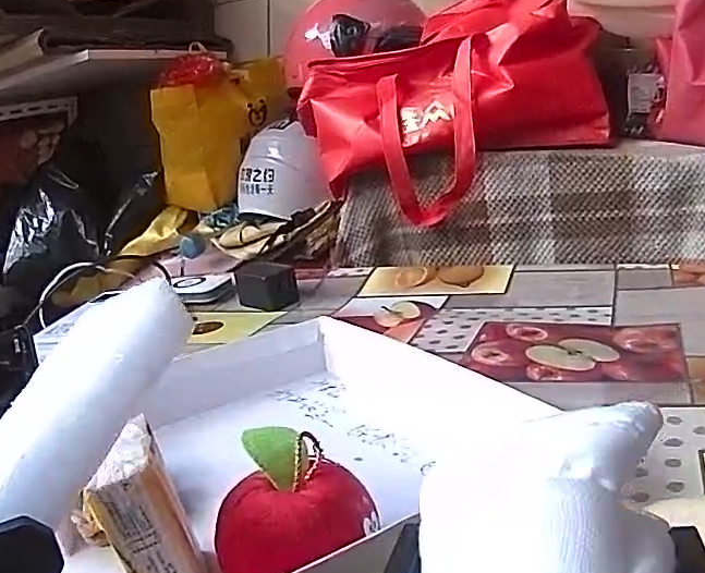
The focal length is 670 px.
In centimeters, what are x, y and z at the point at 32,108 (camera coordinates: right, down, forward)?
(-68.0, -37.0, 124.4)

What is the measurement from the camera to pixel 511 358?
0.475 metres

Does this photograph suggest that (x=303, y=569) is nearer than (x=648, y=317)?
Yes

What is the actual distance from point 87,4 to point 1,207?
0.413 m

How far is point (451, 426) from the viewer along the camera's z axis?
0.370 metres

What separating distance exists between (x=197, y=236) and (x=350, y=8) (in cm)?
41.9

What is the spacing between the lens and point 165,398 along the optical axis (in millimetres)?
448

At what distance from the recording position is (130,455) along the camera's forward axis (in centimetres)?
24.0

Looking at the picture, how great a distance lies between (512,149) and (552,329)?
0.351 meters

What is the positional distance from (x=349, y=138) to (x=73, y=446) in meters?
0.760

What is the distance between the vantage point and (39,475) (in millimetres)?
143

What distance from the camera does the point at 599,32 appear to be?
2.785 feet

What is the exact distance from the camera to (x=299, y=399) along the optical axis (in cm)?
45.6

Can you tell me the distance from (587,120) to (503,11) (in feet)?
0.617

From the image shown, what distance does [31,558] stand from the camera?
13.1 cm

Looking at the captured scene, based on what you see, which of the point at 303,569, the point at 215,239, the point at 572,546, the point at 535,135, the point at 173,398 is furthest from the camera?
the point at 215,239

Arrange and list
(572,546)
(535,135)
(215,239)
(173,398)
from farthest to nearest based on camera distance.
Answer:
(215,239)
(535,135)
(173,398)
(572,546)

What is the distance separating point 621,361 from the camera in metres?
0.445

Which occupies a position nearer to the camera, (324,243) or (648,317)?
(648,317)

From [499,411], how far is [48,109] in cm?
128.0

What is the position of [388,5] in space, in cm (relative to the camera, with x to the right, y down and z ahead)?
(3.3, -43.9, 99.7)

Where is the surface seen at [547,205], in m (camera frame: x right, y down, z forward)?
(0.234, -0.102, 0.794)
